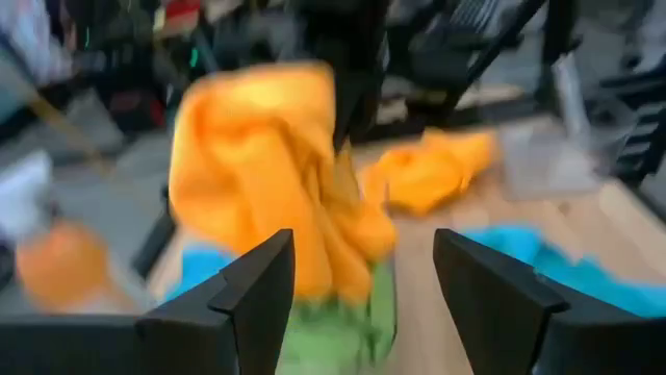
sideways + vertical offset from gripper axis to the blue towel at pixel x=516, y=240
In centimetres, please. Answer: 19.5 centimetres right; 12.8 centimetres down
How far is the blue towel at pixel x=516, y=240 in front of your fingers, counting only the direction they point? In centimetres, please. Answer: roughly 24.4 centimetres
